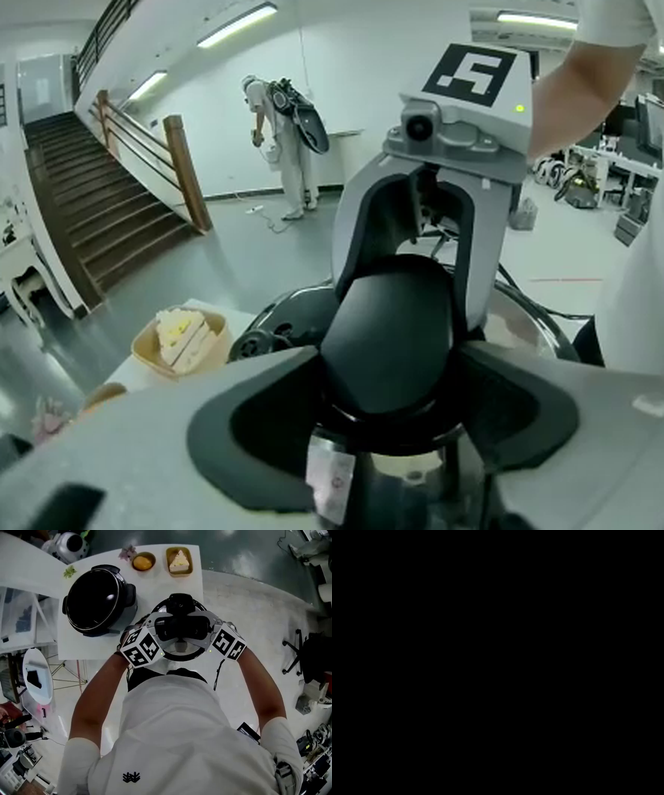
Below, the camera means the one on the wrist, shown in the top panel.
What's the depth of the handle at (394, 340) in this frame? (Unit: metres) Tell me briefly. The handle at (394, 340) appears at a camera distance of 0.10 m.
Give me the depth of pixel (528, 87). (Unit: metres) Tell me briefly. The distance from the camera to pixel (528, 87) is 0.08 m.
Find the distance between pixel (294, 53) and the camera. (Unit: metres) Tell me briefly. Seen from the camera, pixel (294, 53) lies at a depth of 2.15 m.
